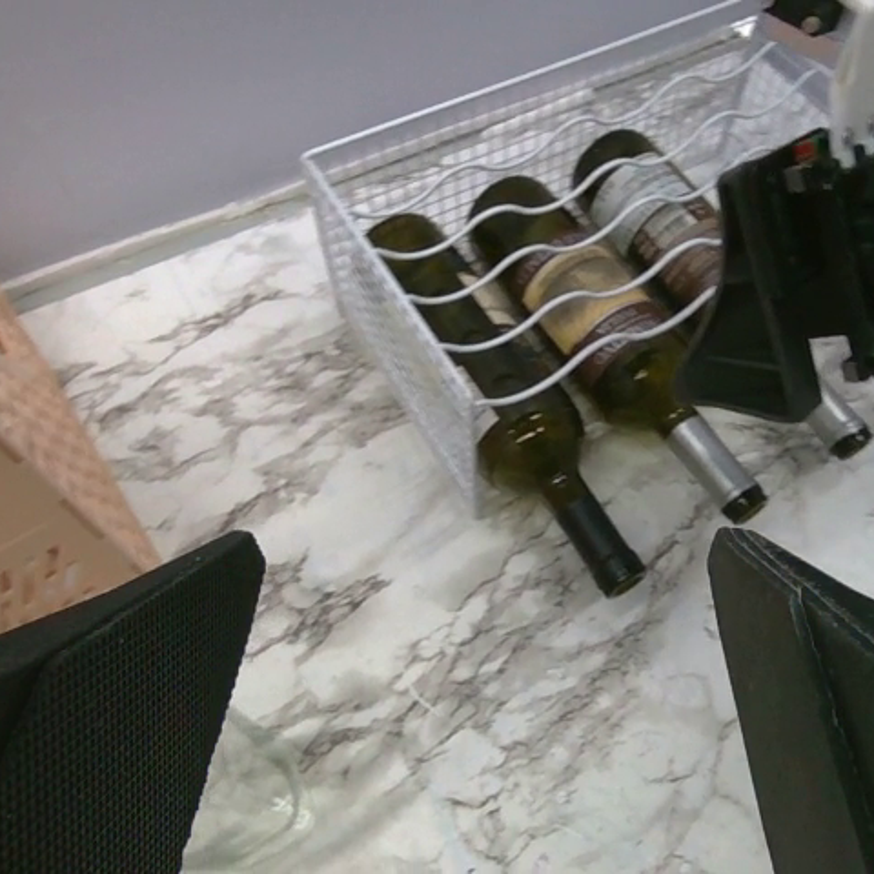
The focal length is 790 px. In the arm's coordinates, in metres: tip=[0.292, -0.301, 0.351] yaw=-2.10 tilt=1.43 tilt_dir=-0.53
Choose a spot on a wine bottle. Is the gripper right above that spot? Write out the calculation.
Wine bottle: at (534, 432)
Where the gripper would land: (476, 801)
Offset right in the picture ≈ 0.029 m
Offset up in the picture ≈ 0.192 m
Picture right, in the arm's axes = (cos(yaw), sin(yaw)) = (cos(-2.10), sin(-2.10)) = (-0.505, -0.863)
Picture up, in the arm's axes = (-sin(yaw), cos(yaw)) = (0.863, -0.505)
Move = offset right × picture right + offset up × picture up = 0.029 × (-0.505, -0.863) + 0.192 × (0.863, -0.505) = (0.151, -0.122) m
Target = tip + move = (0.292, -0.301) + (0.151, -0.122) = (0.443, -0.423) m
Distance to move = √(0.151² + (-0.122)²) = 0.194 m
Lined up (within 0.02 m)? 0.194 ≥ 0.02, so no
